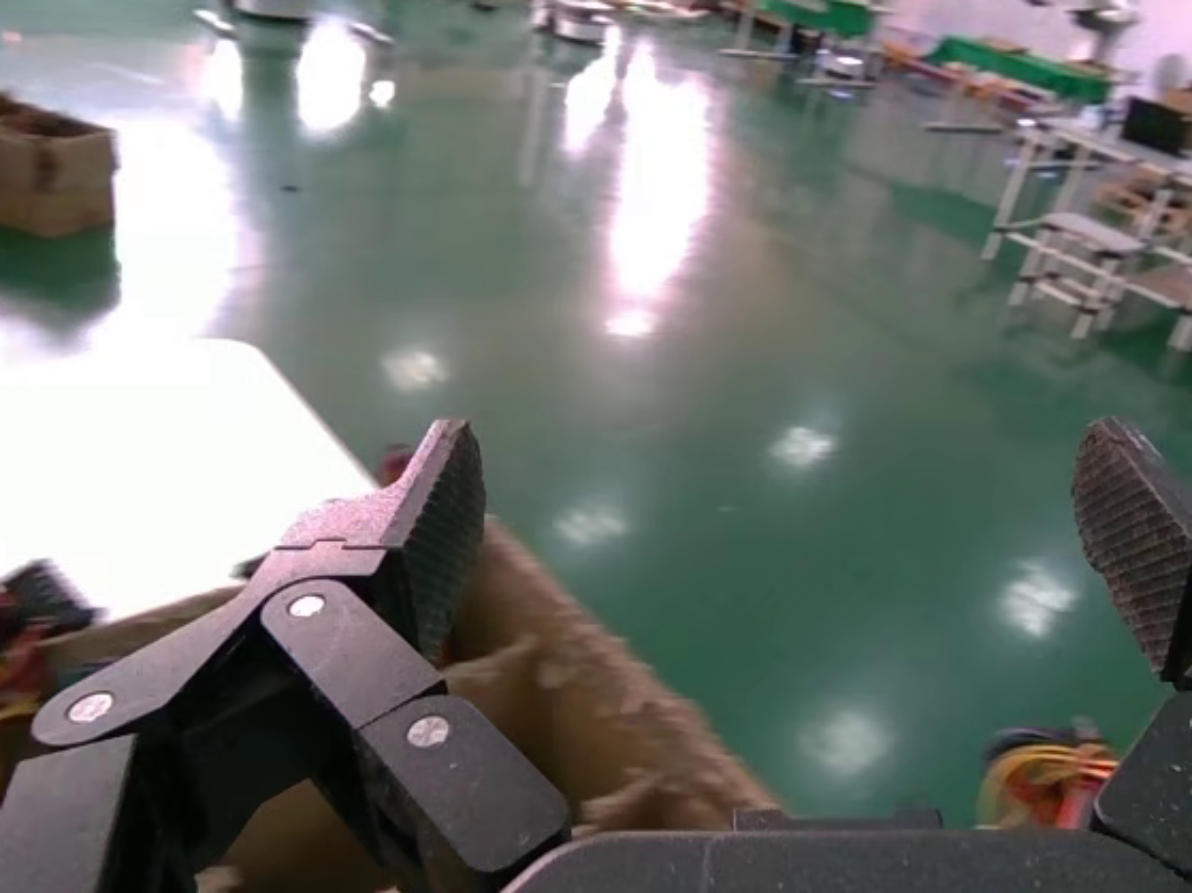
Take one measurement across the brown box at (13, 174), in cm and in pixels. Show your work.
True span ~ 37.3 cm
Edges: (0, 227), (32, 106)
Span in the image = sqrt((32 - 0)**2 + (227 - 106)**2) = 125 px
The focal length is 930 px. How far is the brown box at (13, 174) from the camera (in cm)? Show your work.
Distance from the camera = focal length * true span / span in the image = 930 * 37.3 / 125 = 277.5 cm
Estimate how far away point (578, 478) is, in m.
2.361
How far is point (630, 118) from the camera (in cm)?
547.9
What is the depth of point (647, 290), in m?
3.435
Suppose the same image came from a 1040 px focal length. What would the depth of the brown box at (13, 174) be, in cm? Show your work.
Distance from the camera = focal length * true span / span in the image = 1040 * 37.3 / 125 = 310.3 cm
